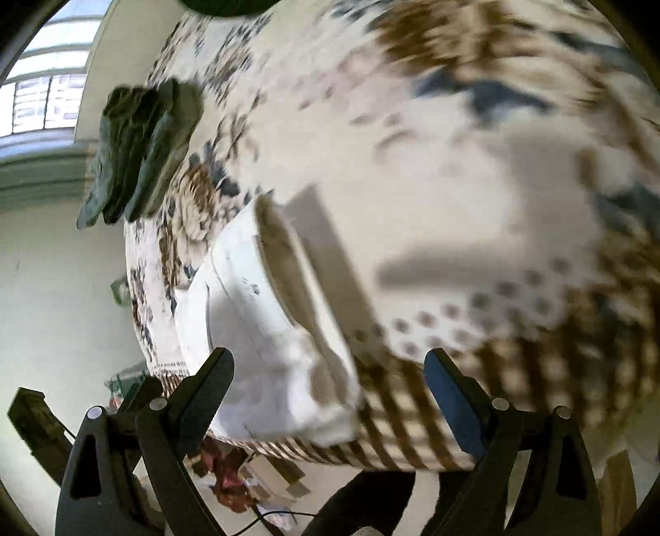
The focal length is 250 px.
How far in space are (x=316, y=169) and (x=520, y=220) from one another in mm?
175

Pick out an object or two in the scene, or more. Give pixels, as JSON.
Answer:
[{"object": "pants", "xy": [264, 322]}]

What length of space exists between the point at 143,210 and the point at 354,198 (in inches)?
23.75

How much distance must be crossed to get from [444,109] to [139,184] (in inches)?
24.55

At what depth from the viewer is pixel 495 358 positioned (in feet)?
0.46

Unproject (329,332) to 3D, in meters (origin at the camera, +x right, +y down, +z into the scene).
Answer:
(0.000, 0.042, 0.193)

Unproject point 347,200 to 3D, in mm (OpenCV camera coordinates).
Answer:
(15, -65, 201)

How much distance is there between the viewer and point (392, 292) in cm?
18.5

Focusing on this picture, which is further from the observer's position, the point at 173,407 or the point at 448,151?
the point at 448,151

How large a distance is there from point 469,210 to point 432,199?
0.03m

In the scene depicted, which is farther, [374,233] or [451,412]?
[374,233]

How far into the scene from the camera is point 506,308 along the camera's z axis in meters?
0.13

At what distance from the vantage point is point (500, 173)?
125 mm

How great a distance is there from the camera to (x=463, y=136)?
5.34 inches

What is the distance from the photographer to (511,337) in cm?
13.2

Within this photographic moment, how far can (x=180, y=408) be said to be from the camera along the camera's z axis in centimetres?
6.4

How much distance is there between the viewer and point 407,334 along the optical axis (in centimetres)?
18.1

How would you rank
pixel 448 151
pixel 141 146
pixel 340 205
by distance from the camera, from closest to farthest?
pixel 448 151
pixel 340 205
pixel 141 146
